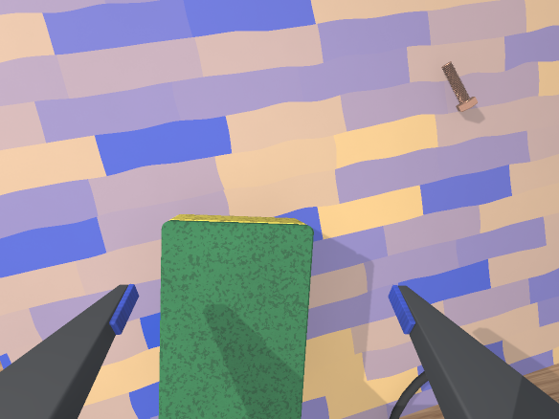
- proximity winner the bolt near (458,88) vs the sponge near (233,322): The sponge
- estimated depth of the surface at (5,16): 128 millimetres
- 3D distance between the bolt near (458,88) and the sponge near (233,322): 185 millimetres
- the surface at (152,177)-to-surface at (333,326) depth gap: 27 millimetres
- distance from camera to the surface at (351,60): 159 millimetres
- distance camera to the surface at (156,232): 149 millimetres
